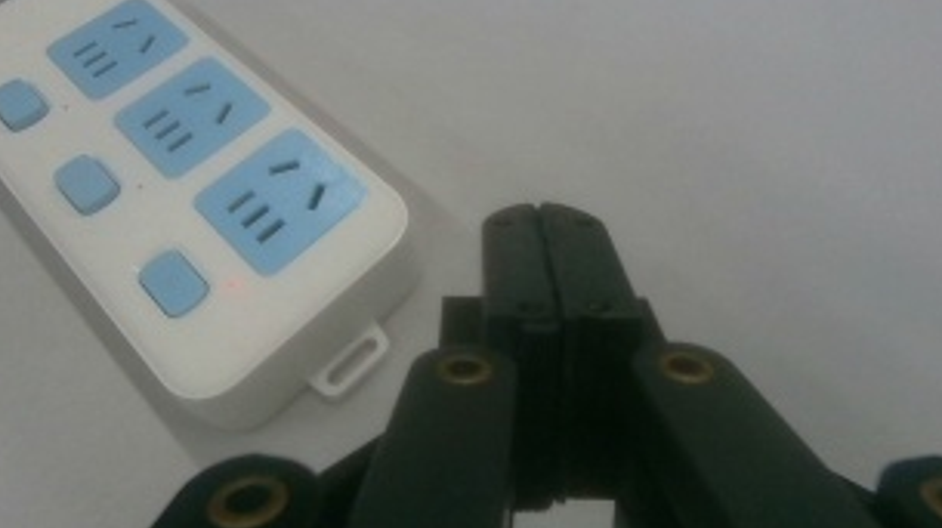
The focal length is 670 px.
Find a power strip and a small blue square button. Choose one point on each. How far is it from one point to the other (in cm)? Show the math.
Power strip: pixel (217, 220), depth ~ 16.8 cm
Small blue square button: pixel (171, 282), depth ~ 16.0 cm
Gap across the image ~ 1.7 cm
Depth gap = 16.8 - 16.0 = 0.8 cm
Total distance = sqrt(gap across the image**2 + depth gap**2) = sqrt(1.7**2 + 0.8**2) = 1.9 cm
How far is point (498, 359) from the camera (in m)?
0.074
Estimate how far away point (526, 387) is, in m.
0.080
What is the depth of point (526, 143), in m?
0.214
